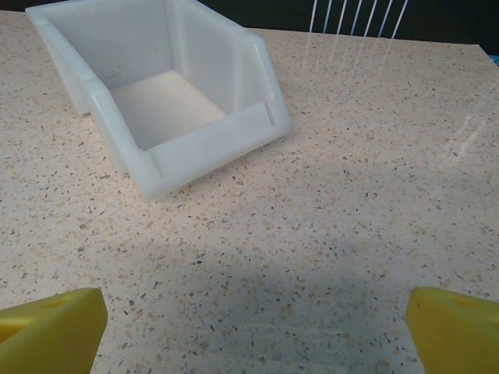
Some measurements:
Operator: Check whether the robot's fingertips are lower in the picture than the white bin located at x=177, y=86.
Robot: yes
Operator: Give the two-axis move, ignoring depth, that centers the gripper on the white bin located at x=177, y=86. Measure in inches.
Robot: 3.0 inches left, 1.2 inches up
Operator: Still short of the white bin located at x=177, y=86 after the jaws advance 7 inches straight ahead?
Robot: yes
